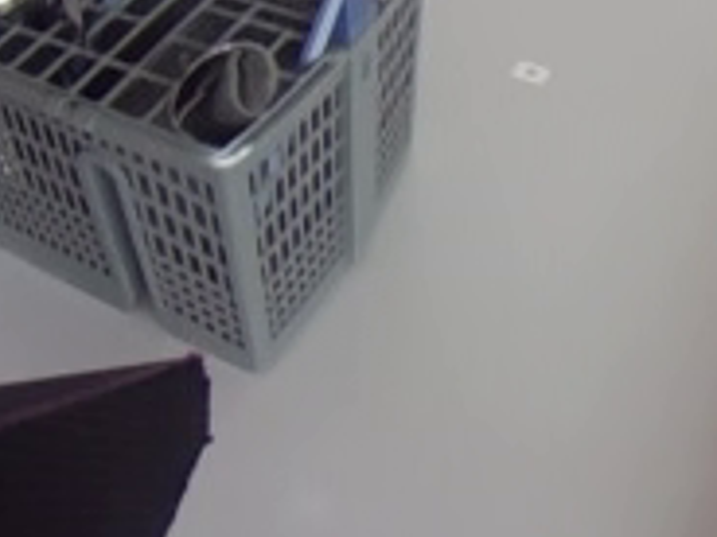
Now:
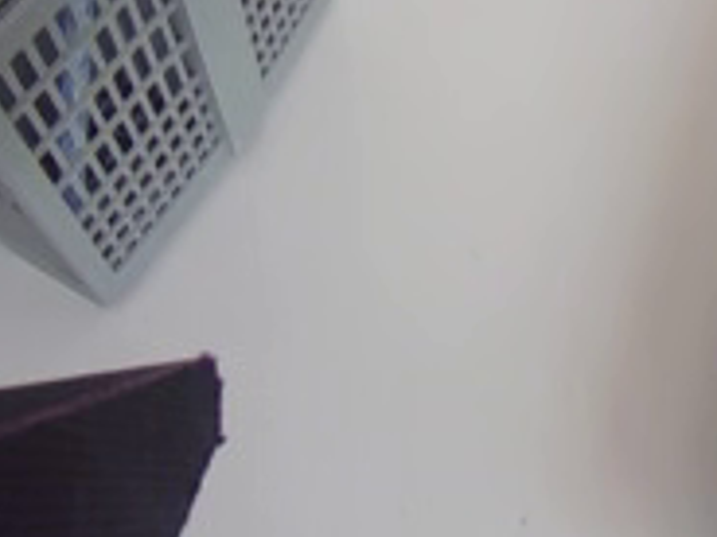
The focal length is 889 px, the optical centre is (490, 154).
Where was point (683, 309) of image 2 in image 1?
out of view
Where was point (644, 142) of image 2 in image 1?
[673, 527]
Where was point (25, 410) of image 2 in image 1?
on the gripper
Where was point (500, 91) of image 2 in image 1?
[544, 479]
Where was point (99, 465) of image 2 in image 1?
on the gripper
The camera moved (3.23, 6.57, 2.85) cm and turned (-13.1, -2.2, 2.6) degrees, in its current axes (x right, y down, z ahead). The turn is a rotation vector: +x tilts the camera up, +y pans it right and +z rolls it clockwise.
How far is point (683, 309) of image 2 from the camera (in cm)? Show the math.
Same point in image 1: out of view, so can't triangulate
Depth ≈ 25.5 cm
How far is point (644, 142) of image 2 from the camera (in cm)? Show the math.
Same point in image 1: (673, 527)
Lens distortion: too large to triangulate
Depth ≈ 28.8 cm
